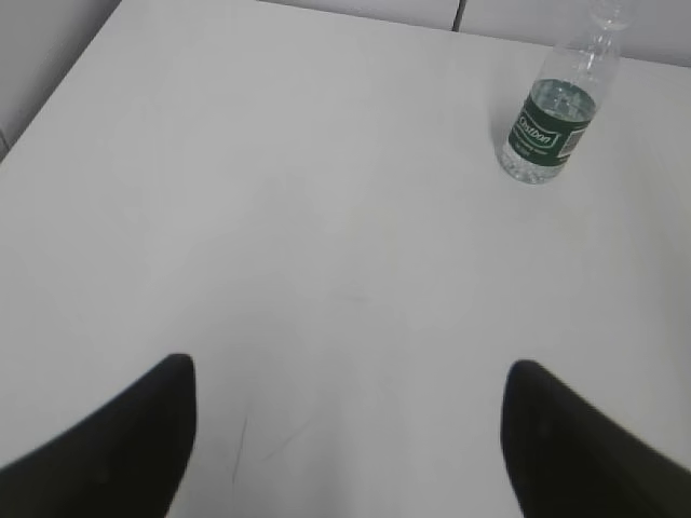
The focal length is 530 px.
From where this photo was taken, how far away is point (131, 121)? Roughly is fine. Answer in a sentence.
Point (131, 121) sits 506 mm from the camera.
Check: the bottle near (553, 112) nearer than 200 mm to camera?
no
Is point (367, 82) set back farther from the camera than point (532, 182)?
yes
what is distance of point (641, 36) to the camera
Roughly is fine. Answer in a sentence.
In camera coordinates, point (641, 36) has a depth of 688 mm.
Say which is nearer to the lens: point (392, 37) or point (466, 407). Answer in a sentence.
The nearer to the camera, of point (392, 37) and point (466, 407), is point (466, 407).
